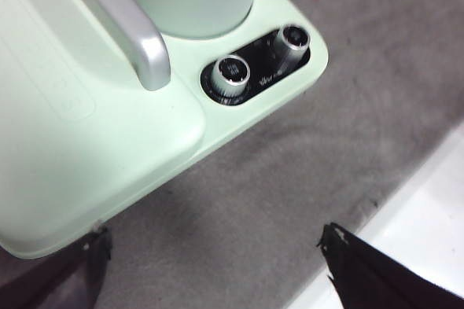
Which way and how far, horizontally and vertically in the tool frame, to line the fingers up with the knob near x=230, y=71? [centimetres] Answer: 1.0 cm right / 2.6 cm up
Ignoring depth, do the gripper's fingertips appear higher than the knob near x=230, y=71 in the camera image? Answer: no
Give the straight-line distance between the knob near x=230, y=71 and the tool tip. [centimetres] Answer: 21.7 cm
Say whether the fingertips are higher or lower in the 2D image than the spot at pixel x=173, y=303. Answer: higher
